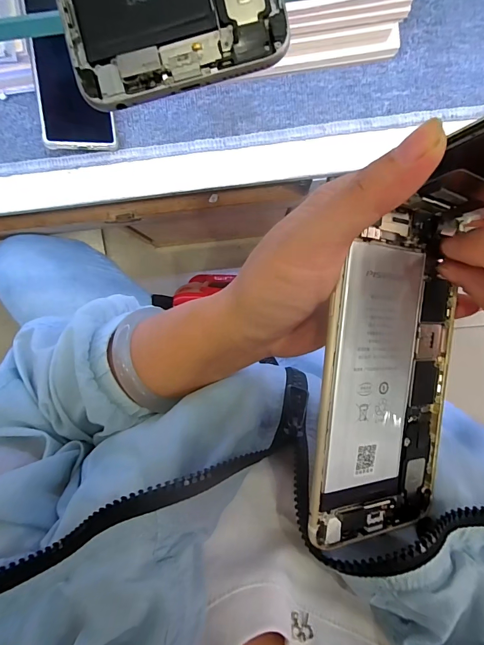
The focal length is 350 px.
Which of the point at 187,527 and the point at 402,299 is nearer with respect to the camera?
the point at 187,527

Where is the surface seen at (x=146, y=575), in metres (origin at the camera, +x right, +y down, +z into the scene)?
(-0.033, 0.088, 0.122)

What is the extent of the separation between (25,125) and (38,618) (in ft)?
1.54

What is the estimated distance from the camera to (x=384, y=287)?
0.514ft

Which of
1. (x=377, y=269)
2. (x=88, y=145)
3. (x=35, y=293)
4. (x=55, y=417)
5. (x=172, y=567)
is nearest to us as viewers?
(x=172, y=567)

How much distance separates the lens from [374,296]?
6.09 inches

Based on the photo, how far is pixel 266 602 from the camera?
14.0cm

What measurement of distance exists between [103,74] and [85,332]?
142mm

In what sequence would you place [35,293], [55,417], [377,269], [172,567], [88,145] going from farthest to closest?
[35,293] → [88,145] → [55,417] → [377,269] → [172,567]

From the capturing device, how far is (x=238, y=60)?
0.12 metres

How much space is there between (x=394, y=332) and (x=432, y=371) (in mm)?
38

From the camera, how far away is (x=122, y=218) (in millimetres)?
498

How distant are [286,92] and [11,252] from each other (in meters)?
0.41

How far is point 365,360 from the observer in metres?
0.16

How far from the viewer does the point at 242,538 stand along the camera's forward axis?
0.539 ft

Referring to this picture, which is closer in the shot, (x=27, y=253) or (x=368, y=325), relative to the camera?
(x=368, y=325)

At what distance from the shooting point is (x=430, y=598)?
13.5 centimetres

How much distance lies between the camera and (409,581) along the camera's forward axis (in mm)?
138

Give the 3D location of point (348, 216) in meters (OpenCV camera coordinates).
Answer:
(0.037, -0.037, 0.122)

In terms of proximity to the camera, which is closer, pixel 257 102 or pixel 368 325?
pixel 368 325

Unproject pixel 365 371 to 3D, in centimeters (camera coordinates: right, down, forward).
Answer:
(5.5, 2.2, 15.7)

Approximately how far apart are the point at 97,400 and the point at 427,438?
186 millimetres

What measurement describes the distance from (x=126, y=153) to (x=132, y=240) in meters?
0.59
